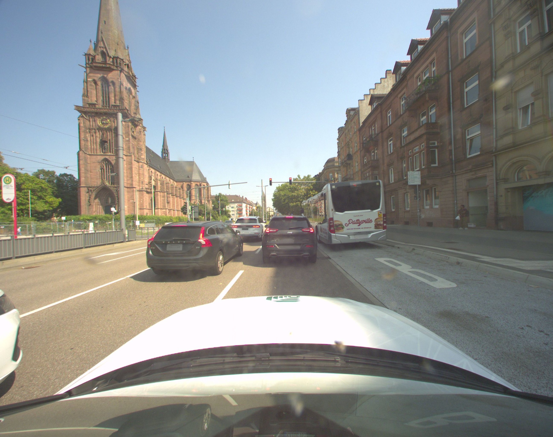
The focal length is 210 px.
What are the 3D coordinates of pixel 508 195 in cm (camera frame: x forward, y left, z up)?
(1251, -1381, 132)

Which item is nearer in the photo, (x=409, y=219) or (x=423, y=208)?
(x=423, y=208)

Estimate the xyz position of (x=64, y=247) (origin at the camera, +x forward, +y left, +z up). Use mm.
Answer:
(10274, 10697, -1480)

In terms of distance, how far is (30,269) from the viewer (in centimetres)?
753

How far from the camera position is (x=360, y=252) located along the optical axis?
828 centimetres

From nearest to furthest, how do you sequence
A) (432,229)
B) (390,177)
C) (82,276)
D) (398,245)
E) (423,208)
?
(82,276)
(398,245)
(432,229)
(423,208)
(390,177)

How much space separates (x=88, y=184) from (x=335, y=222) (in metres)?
72.8

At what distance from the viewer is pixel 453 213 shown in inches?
631

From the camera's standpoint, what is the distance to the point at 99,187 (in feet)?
184

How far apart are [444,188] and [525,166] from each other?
16.1 ft

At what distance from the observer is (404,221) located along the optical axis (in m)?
23.1

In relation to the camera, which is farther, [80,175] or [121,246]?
[80,175]

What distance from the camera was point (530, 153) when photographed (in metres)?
11.2

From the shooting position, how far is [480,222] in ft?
49.8

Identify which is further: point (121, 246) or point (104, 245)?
point (121, 246)

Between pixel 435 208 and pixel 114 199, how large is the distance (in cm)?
7039

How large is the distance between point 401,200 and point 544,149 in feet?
42.9

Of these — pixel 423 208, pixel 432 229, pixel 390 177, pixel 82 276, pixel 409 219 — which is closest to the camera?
pixel 82 276

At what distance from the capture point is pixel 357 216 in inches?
348

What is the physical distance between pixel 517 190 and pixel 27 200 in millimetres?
73298

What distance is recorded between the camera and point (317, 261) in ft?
22.1

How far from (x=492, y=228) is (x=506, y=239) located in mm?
5303

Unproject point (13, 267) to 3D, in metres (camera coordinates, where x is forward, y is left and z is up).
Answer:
(7.85, 10.12, -1.88)
